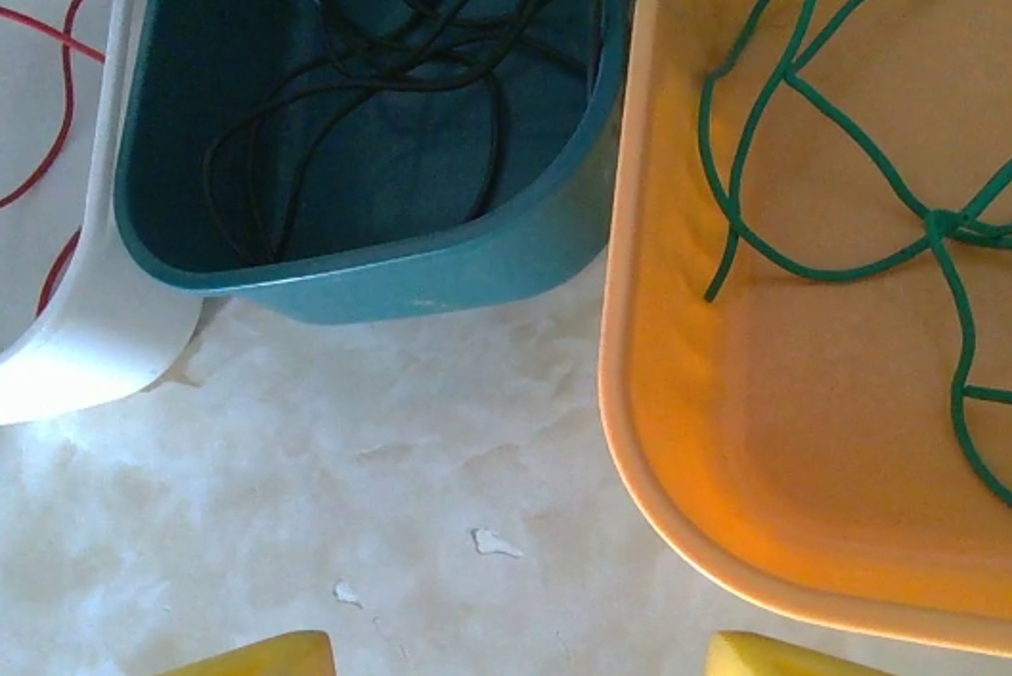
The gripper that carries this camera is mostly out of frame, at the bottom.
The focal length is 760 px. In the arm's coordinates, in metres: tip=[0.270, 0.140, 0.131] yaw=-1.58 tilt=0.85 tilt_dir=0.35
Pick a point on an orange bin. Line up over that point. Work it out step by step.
Orange bin: pixel (785, 445)
Spot straight below the gripper: (687, 653)
Offset right in the image ≈ 0.032 m
Offset up in the image ≈ 0.053 m
Image right, in the arm's axes = (cos(yaw), sin(yaw)) = (cos(-1.58), sin(-1.58)) = (-0.009, -1.000)
Image up, in the arm's axes = (-sin(yaw), cos(yaw)) = (1.000, -0.009)
Move = offset right × image right + offset up × image up = 0.032 × (-0.009, -1.000) + 0.053 × (1.000, -0.009) = (0.053, -0.032) m
Goal = tip + move = (0.270, 0.140) + (0.053, -0.032) = (0.323, 0.108) m
Length of the move = √(0.053² + (-0.032)²) = 0.062 m
Lined up before moving (within 0.02 m)? 0.062 ≥ 0.02, so no
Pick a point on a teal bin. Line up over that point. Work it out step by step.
Teal bin: pixel (228, 4)
Spot straight below the gripper: (687, 653)
Offset right in the image ≈ -0.146 m
Offset up in the image ≈ 0.234 m
Image right, in the arm's axes = (cos(yaw), sin(yaw)) = (cos(-1.58), sin(-1.58)) = (-0.009, -1.000)
Image up, in the arm's axes = (-sin(yaw), cos(yaw)) = (1.000, -0.009)
Move = offset right × image right + offset up × image up = -0.146 × (-0.009, -1.000) + 0.234 × (1.000, -0.009) = (0.235, 0.144) m
Goal = tip + move = (0.270, 0.140) + (0.235, 0.144) = (0.505, 0.284) m
Length of the move = √(0.235² + 0.144²) = 0.276 m
Lined up before moving (within 0.02 m)? 0.276 ≥ 0.02, so no
